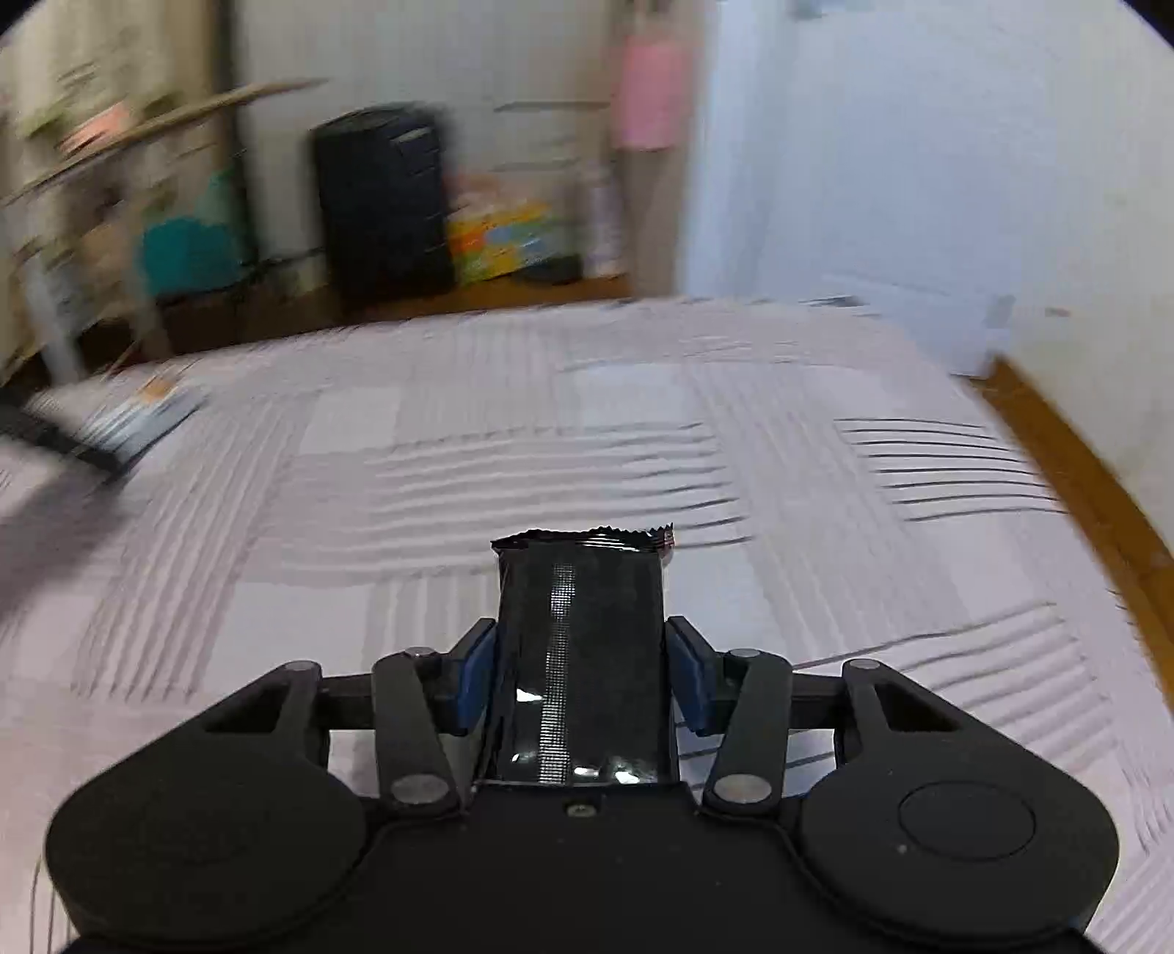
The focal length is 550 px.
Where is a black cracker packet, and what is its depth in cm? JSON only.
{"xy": [580, 710], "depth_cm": 11.1}
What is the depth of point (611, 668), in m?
0.119
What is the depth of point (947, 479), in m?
0.224
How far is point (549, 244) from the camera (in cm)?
151.0
